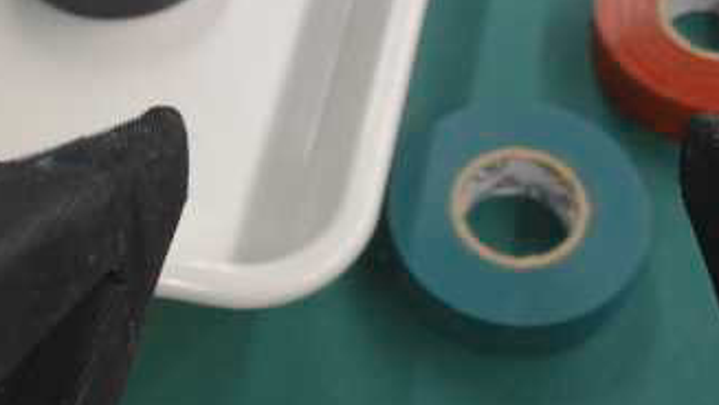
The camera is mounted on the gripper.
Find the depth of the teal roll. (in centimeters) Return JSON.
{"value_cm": 38}

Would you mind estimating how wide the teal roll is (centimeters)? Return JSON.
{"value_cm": 7}

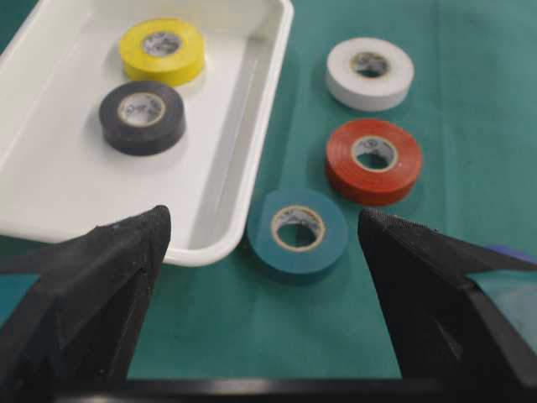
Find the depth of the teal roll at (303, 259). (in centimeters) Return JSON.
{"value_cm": 35}

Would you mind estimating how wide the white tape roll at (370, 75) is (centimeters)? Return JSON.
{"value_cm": 7}

